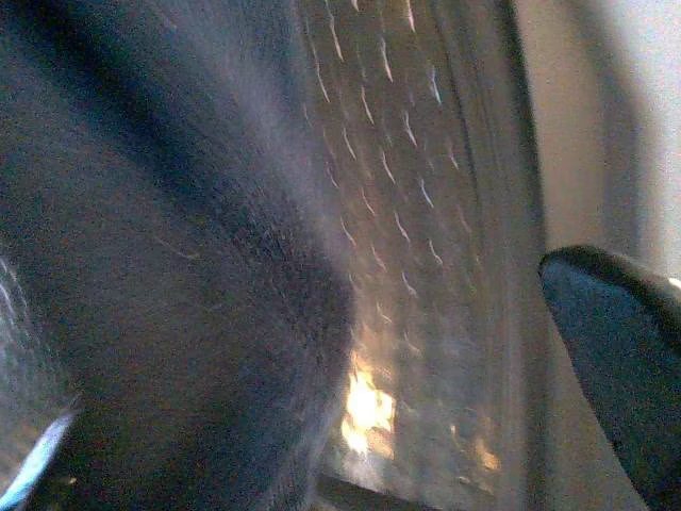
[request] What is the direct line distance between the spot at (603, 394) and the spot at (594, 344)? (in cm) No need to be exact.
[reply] It comes to 1 cm.
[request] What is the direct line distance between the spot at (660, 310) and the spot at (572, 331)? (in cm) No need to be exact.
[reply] It comes to 2 cm.
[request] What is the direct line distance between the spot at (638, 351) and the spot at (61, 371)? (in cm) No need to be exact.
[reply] It comes to 9 cm.
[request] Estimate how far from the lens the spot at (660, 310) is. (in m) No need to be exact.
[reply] 0.06 m.
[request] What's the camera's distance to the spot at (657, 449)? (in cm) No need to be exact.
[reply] Roughly 7 cm from the viewpoint.
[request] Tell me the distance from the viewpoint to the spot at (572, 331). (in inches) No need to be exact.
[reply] It's roughly 3 in from the lens.
